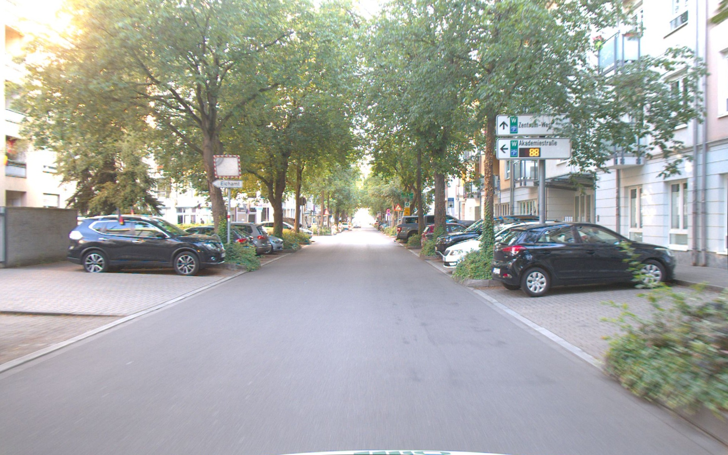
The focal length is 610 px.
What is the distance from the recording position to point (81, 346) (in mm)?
8228

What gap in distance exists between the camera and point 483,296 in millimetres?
13466

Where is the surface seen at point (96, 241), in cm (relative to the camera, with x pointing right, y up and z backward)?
(-815, -50, -1823)

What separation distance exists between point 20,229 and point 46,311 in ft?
32.1

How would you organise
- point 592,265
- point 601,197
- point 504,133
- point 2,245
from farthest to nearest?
1. point 601,197
2. point 2,245
3. point 504,133
4. point 592,265

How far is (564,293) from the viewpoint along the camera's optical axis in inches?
524

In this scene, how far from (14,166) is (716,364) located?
36.0m

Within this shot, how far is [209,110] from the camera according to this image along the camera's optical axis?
20.9 meters

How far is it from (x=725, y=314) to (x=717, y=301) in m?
0.48

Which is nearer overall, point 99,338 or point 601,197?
point 99,338

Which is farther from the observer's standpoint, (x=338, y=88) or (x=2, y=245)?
(x=338, y=88)

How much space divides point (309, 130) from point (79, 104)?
14.0m

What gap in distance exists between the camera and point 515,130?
15.2 m

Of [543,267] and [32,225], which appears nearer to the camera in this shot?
[543,267]

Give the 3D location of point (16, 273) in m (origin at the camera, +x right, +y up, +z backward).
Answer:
(-9.98, -1.35, -17.28)

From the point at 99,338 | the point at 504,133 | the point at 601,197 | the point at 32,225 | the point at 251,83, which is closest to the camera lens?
the point at 99,338

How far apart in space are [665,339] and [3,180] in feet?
113

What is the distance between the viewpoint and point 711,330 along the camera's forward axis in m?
5.40

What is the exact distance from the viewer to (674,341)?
19.6ft

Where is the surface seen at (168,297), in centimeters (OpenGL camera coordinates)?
(-440, -153, -1335)

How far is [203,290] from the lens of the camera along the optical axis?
14.9m

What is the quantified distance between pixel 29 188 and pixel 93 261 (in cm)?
2003

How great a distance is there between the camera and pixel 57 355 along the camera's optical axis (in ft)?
24.9
